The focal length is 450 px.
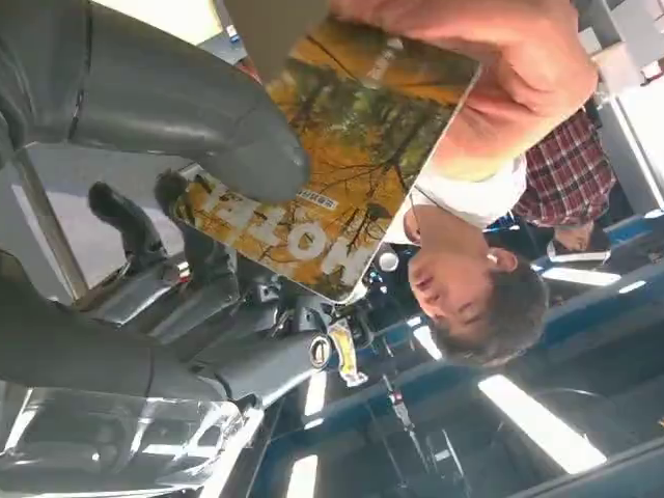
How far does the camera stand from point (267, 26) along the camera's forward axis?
12.53 inches

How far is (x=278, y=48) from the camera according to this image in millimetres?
310

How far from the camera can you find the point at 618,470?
2.170m

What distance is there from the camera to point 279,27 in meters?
0.316
